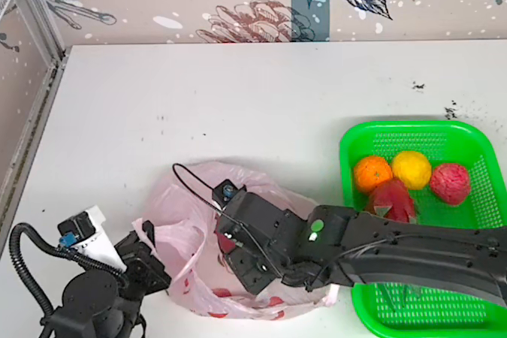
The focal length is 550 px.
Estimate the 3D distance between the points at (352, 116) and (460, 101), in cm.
23.5
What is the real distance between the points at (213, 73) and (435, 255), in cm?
81.9
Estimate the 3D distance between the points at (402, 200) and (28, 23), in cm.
88.1
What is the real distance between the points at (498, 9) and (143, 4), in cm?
79.8
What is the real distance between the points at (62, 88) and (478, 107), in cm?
88.9
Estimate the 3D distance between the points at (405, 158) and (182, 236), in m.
0.412
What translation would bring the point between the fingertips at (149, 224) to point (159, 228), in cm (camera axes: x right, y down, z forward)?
1.4, 0.8, 0.5
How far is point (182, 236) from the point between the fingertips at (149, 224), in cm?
5.2
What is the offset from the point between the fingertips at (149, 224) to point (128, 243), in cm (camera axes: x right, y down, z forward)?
-0.8, 0.7, -7.7
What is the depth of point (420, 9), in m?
1.235
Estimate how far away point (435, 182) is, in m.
0.965
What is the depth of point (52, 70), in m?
1.282
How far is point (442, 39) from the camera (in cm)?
129.0
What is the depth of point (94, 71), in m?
1.250
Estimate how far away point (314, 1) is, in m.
1.224
